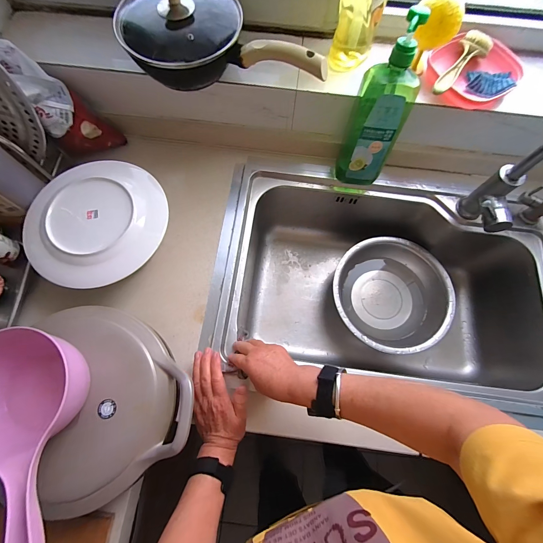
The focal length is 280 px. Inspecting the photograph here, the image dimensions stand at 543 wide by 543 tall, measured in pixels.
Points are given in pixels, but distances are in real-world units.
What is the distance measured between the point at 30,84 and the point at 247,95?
356 millimetres

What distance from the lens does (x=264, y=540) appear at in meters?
0.262

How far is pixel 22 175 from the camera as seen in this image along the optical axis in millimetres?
497

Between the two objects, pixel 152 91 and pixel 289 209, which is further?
pixel 289 209

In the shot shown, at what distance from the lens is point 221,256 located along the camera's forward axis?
1.866 ft

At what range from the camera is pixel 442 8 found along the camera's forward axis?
0.445 m

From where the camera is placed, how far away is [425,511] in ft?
0.736

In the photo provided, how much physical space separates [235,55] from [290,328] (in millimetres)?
577

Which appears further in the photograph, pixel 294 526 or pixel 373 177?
pixel 373 177

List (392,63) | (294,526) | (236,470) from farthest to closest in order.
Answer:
(236,470) → (392,63) → (294,526)

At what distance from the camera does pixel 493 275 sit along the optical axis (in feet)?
2.214

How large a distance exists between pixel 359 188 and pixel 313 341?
0.383 meters

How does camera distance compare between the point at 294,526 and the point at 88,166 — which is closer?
the point at 294,526

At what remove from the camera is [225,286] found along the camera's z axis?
1.791 feet

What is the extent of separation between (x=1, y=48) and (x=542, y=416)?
109.1 centimetres

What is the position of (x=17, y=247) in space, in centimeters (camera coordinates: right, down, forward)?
(-47.2, -4.3, 51.7)

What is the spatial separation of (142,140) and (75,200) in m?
0.257

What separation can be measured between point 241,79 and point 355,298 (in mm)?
545

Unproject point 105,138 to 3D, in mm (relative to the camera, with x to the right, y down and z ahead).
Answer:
(-358, -285, 607)

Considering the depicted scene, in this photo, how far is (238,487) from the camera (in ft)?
3.140

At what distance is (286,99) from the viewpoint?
55.8 centimetres

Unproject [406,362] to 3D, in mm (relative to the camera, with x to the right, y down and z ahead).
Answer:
(338, 229, 711)

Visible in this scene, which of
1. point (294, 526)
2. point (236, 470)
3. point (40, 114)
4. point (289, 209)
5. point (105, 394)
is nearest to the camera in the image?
point (294, 526)
